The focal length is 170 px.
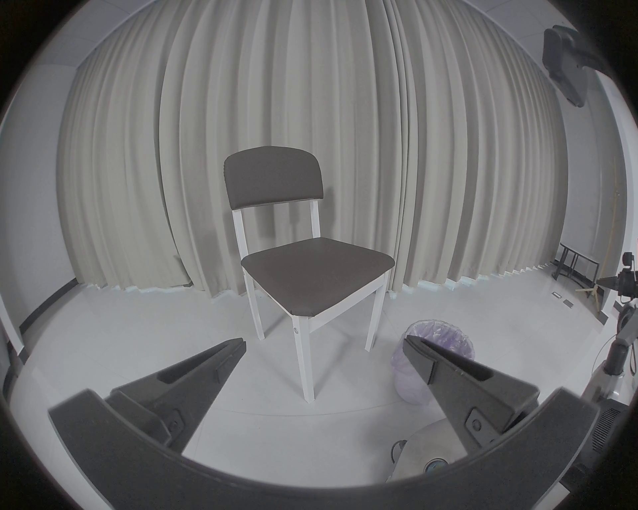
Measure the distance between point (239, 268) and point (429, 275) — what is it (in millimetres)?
1308

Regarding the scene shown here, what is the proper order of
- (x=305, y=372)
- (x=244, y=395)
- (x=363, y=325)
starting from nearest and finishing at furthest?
(x=305, y=372) → (x=244, y=395) → (x=363, y=325)

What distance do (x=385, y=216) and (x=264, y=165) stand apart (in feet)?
2.255

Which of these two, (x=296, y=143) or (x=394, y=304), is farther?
(x=394, y=304)

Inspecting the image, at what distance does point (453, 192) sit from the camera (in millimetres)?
876

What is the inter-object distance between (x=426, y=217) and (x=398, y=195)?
0.864 feet

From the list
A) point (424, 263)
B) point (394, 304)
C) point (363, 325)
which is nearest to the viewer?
point (363, 325)

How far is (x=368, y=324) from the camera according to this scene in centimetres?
83.6

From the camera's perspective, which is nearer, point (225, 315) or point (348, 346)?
point (348, 346)

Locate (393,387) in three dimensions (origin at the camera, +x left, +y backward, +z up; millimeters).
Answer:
(-271, -504, -483)

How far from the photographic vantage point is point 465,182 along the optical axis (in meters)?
0.826

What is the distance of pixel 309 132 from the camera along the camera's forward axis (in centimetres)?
78.0

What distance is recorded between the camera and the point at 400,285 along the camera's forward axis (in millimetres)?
1044

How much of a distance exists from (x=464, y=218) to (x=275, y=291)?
1.289 metres

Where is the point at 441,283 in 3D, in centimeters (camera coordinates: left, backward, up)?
(-90.3, -109.6, -20.1)

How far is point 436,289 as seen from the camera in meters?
1.099

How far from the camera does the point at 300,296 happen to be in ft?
1.071

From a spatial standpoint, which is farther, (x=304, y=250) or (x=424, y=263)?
(x=424, y=263)

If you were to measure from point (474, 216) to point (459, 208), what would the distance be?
7.06 inches

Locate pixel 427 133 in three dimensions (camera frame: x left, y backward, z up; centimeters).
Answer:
(-61.9, -75.3, 70.5)

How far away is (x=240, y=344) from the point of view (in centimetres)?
8.1

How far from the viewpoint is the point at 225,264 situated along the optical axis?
3.192 ft

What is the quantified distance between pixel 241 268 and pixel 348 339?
73.1 centimetres
